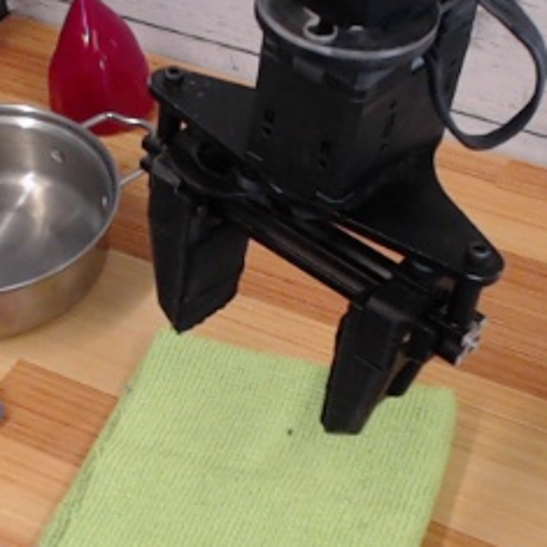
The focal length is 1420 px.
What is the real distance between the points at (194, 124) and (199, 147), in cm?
0.9
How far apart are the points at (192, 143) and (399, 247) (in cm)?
6.6
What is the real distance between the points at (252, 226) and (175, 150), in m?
0.028
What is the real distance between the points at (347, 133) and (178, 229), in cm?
6.6
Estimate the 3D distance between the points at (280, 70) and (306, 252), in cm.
5.1
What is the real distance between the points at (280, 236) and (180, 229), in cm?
2.7
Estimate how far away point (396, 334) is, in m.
0.326
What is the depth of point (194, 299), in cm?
38.2
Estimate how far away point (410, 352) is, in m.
0.337
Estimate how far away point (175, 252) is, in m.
0.367
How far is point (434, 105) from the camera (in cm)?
33.5
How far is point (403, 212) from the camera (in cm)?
32.6
